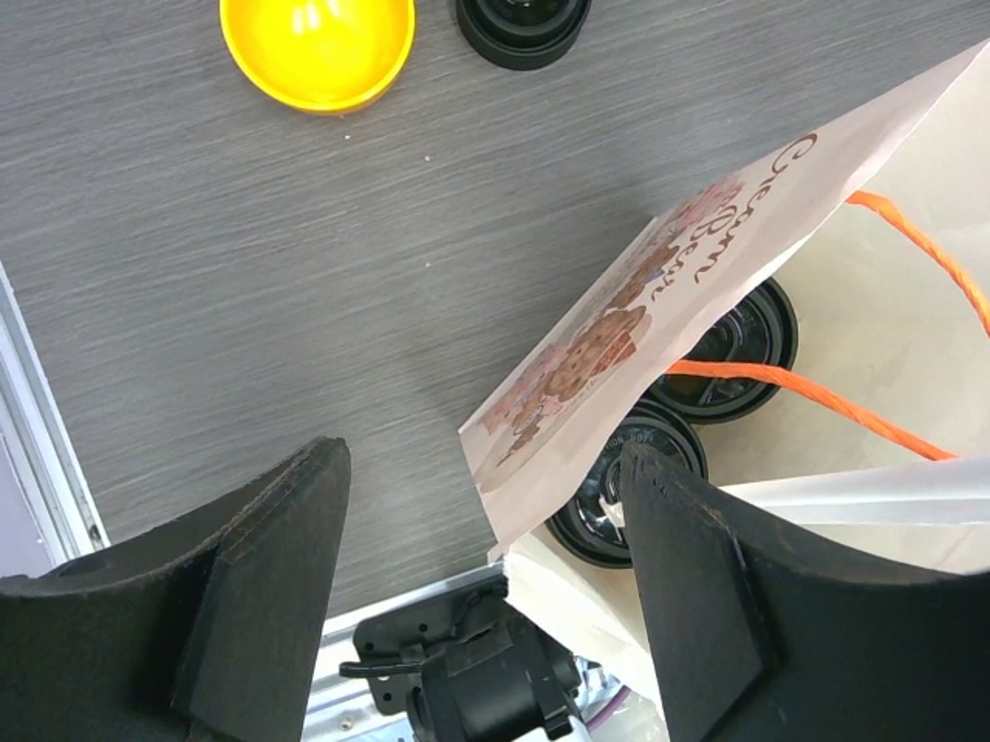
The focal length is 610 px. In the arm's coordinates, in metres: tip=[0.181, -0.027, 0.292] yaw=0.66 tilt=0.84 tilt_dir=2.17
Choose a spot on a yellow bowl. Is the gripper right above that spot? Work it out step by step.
Yellow bowl: at (320, 54)
Going straight down, the gripper lands at: (459, 386)
Offset right in the picture: about -0.091 m
Offset up in the picture: about 0.216 m
Picture right, in the arm's axes = (cos(yaw), sin(yaw)) = (cos(0.66), sin(0.66)) = (0.790, 0.613)
Picture up, in the arm's axes = (-sin(yaw), cos(yaw)) = (-0.613, 0.790)
Move = offset right * picture right + offset up * picture up = -0.091 * (0.790, 0.613) + 0.216 * (-0.613, 0.790) = (-0.204, 0.115) m
Target = tip + move = (0.181, -0.027) + (-0.204, 0.115) = (-0.023, 0.088) m
Length of the move = sqrt((-0.204)^2 + 0.115^2) = 0.234 m
Lined up (within 0.02 m)? 0.234 >= 0.02, so no
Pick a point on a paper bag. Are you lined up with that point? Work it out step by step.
Paper bag: at (891, 336)
Going straight down, the gripper lands at: (459, 386)
Offset right in the picture: about 0.205 m
Offset up in the picture: about 0.032 m
Picture right, in the arm's axes = (cos(yaw), sin(yaw)) = (cos(0.66), sin(0.66)) = (0.790, 0.613)
Picture up, in the arm's axes = (-sin(yaw), cos(yaw)) = (-0.613, 0.790)
Move = offset right * picture right + offset up * picture up = 0.205 * (0.790, 0.613) + 0.032 * (-0.613, 0.790) = (0.142, 0.151) m
Target = tip + move = (0.181, -0.027) + (0.142, 0.151) = (0.323, 0.124) m
Length of the move = sqrt(0.142^2 + 0.151^2) = 0.207 m
Lined up (within 0.02 m)? 0.207 >= 0.02, so no
